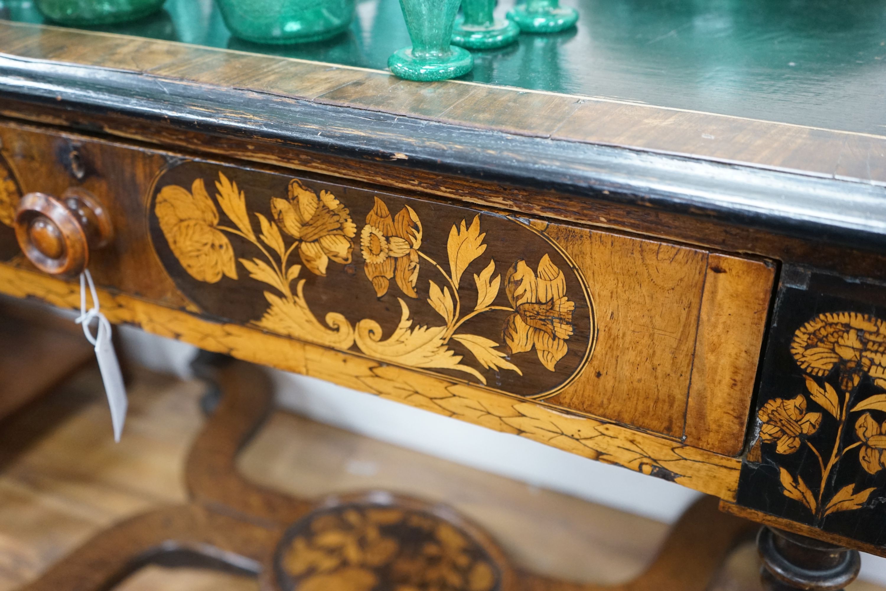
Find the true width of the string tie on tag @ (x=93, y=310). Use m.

Approximately 0.008 m

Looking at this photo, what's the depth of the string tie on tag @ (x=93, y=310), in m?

Approximately 0.455 m

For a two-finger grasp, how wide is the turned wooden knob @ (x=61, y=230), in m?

Approximately 0.030 m

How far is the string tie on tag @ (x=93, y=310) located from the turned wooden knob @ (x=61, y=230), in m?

Approximately 0.049 m

